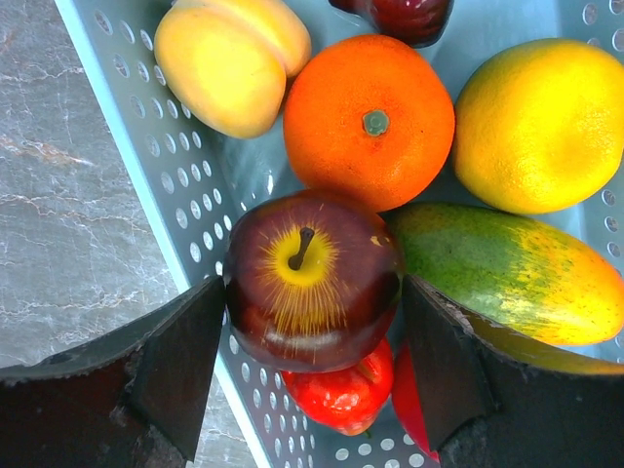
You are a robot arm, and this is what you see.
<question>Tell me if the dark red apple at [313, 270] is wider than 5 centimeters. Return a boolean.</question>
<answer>true</answer>
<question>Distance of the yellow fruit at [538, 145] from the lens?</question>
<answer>15.2 centimeters</answer>
